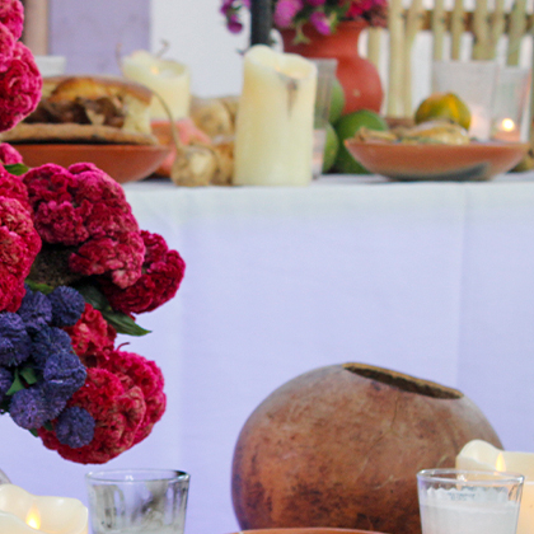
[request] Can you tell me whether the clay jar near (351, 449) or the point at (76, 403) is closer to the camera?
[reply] It's the point at (76, 403).
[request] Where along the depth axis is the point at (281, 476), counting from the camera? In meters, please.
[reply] I'd estimate 1.94m.
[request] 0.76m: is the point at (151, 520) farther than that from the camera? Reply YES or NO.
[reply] YES
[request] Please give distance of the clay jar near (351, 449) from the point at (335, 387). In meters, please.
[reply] About 0.07m apart.
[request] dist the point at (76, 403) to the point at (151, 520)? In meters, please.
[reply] My estimate is 0.13m.
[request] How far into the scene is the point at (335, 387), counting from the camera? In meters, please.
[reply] 1.95m or so.
